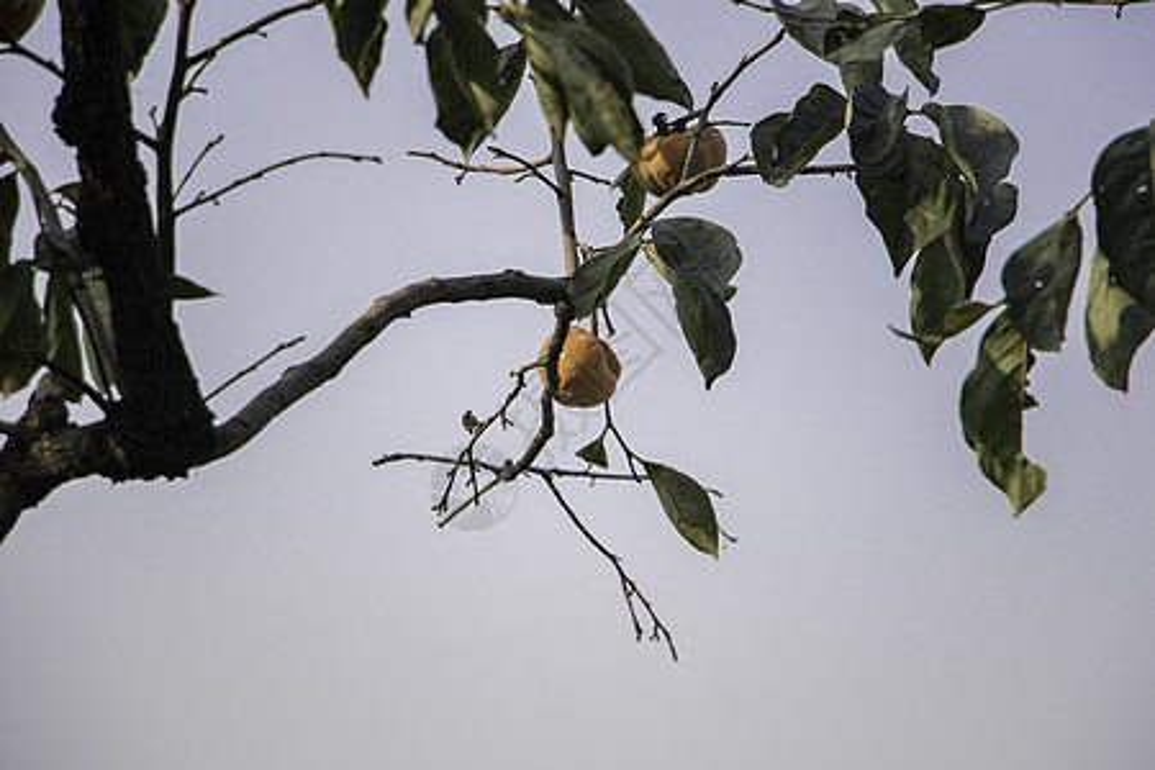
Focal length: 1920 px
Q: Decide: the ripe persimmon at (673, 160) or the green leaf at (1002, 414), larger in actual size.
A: the green leaf
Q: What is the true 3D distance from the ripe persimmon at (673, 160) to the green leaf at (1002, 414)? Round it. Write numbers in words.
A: forty-six centimetres
